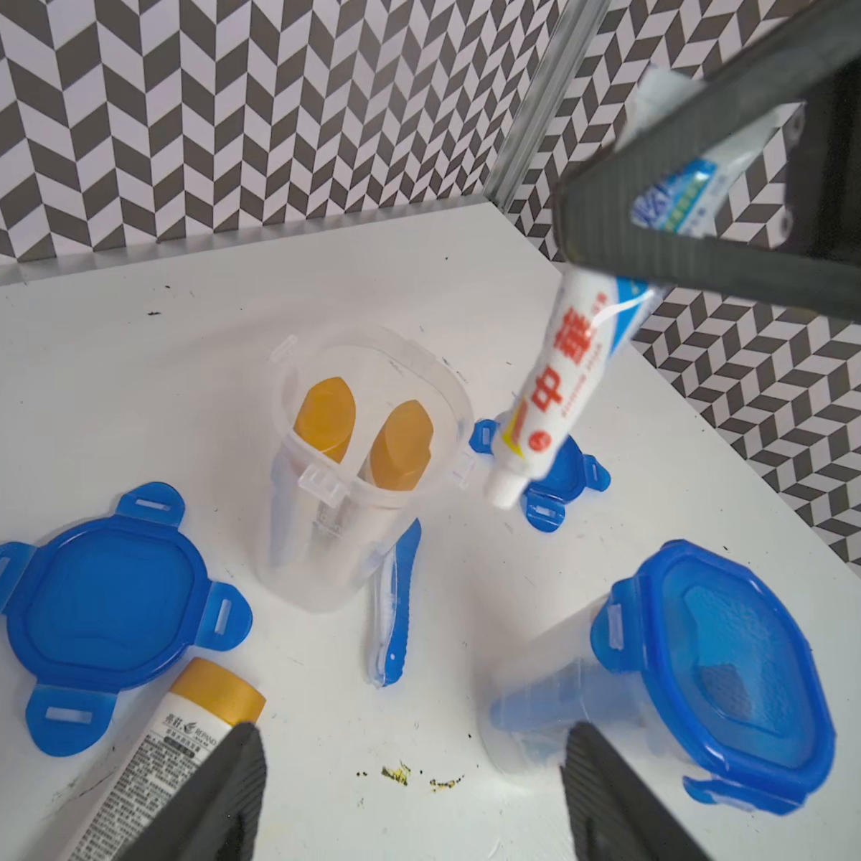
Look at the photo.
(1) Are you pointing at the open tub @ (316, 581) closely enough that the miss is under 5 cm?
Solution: No.
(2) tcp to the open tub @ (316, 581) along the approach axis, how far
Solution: 134 mm.
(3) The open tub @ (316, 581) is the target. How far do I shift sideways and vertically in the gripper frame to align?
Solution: Left: 39 mm; down: 77 mm.
